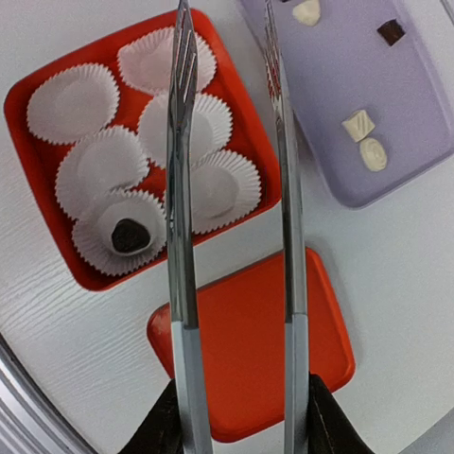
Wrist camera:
(1) Which way should the white paper cup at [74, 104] slide to reach the nearer side edge of the photo, left or right?
Solution: left
(2) Which side border of the image, right or left, has more space between it and the white paper cup?
Solution: right
(3) Of two statements, 'the orange box at [40, 156] is left of the centre' and 'the orange box at [40, 156] is right of the centre', which is false, the first or the second?
Solution: the second
